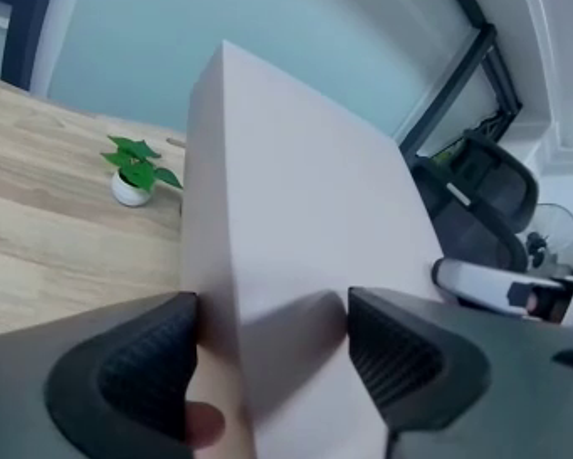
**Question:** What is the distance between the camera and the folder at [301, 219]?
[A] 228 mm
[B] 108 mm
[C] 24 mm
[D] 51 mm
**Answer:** [B]

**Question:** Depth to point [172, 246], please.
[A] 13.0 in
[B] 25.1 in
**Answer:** [A]

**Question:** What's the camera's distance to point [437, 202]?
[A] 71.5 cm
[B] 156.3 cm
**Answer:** [A]

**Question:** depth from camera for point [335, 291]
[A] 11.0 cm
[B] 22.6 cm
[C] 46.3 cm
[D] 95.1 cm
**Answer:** [A]

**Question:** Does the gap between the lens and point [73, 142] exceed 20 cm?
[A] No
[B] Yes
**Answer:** [B]

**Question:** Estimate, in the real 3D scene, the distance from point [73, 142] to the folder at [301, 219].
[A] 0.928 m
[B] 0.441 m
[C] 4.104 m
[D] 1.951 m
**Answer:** [B]

